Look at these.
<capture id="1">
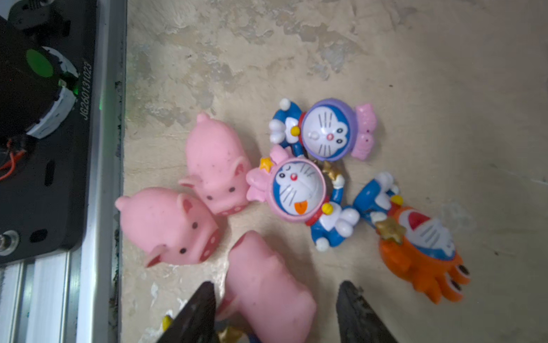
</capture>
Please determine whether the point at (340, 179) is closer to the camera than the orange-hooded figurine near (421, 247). No.
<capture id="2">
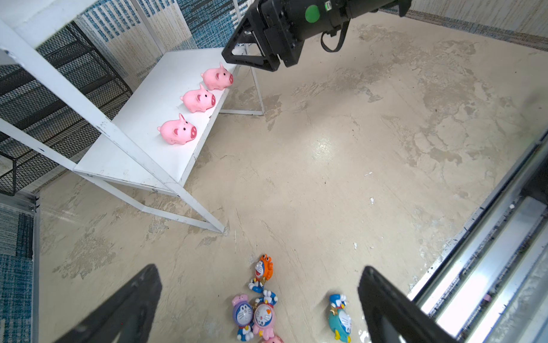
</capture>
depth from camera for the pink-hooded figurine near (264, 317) Approximately 28.3 cm.
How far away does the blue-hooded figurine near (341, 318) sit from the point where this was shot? Approximately 27.1 cm.
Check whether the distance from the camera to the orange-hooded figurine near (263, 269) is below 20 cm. No.
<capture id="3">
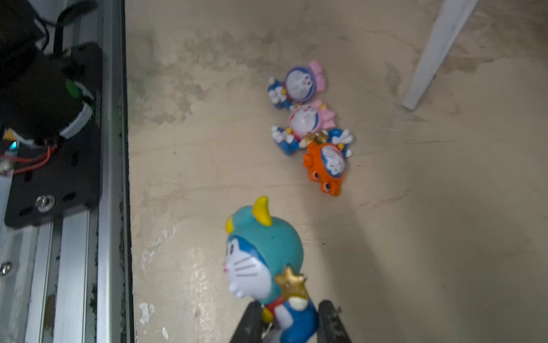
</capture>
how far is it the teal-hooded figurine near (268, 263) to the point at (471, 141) Approximately 21.0 cm.
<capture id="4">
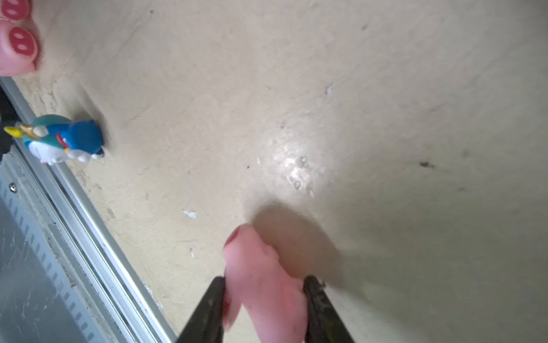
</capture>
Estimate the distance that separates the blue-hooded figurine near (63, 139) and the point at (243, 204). Approximately 11.8 cm.
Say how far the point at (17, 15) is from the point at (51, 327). Approximately 31.0 cm.
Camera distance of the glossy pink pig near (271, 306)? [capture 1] Approximately 9.2 cm.
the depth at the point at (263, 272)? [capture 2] Approximately 30.9 cm.
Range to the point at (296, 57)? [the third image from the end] Approximately 22.9 cm.
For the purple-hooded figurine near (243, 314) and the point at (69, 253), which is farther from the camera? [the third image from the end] The point at (69, 253).
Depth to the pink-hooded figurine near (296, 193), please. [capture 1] Approximately 10.3 cm.
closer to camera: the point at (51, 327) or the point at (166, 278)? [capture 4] The point at (166, 278).
